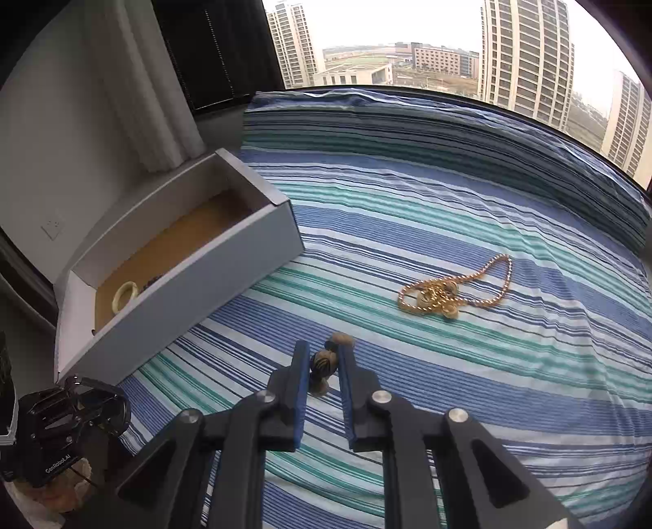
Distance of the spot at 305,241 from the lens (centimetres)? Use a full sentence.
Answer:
The distance between the lens and the spot at 305,241 is 39.1 cm.
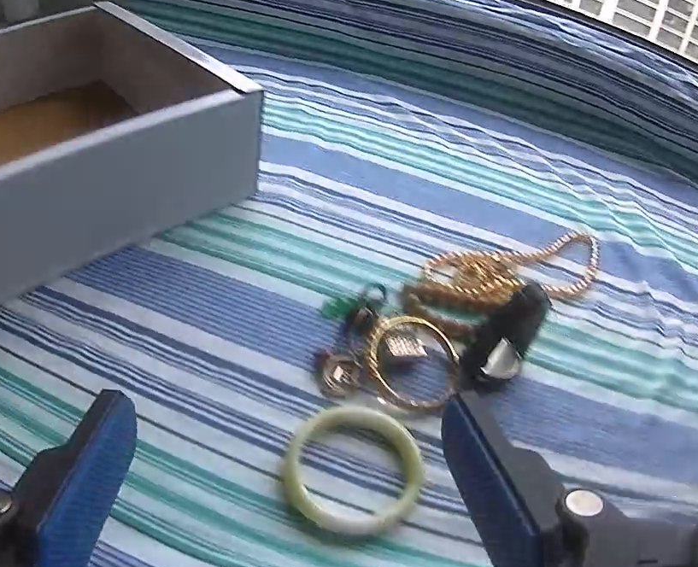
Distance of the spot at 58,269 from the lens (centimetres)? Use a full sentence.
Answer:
The distance between the lens and the spot at 58,269 is 33.0 cm.
